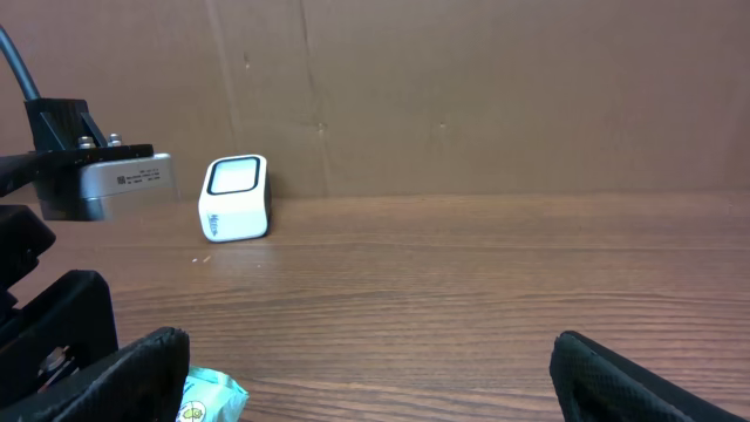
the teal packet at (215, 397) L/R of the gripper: left
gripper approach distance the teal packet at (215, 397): 5.3 cm
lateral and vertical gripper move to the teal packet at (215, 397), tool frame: 7.4 cm left, 8.4 cm down
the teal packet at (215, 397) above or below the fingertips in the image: below
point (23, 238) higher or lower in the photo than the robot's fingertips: higher
